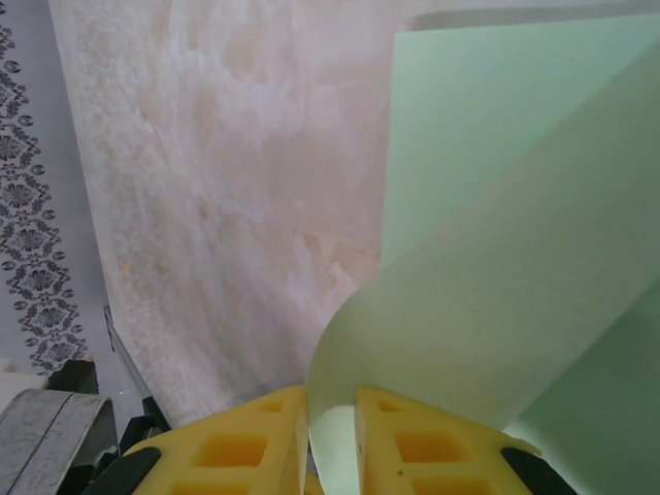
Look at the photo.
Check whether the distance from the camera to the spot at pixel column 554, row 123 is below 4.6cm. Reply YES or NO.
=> NO
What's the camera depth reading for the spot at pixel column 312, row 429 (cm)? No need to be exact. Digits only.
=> 10
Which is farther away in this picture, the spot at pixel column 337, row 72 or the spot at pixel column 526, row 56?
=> spot at pixel column 337, row 72
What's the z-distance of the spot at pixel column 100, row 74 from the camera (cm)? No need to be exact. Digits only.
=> 31
